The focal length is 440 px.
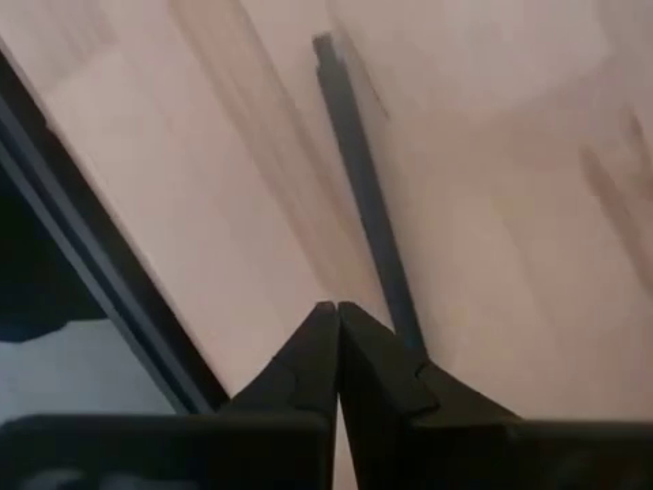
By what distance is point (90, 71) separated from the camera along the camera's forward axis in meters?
0.165

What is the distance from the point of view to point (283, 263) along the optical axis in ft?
0.601

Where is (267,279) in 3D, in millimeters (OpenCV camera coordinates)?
(-25, 15, 188)

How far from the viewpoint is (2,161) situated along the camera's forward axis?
184 millimetres

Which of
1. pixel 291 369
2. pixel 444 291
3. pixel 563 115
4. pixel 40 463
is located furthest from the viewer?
pixel 444 291

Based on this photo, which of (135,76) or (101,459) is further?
(135,76)

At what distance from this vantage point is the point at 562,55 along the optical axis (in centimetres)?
14.2

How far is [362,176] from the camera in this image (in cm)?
16.0

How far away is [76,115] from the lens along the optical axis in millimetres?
173

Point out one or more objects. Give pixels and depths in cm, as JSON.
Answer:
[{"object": "black pen", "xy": [362, 184], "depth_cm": 16.1}]

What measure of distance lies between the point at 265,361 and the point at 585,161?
15.0 cm

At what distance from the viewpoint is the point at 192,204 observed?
0.180 metres

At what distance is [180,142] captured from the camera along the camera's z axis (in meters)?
0.170

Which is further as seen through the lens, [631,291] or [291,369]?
[631,291]

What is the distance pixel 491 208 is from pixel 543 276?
33 millimetres

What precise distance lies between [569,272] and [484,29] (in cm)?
9.1

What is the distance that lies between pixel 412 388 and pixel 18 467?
0.157 ft

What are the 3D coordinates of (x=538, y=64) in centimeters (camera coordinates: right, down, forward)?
(6.7, -5.7, 14.4)
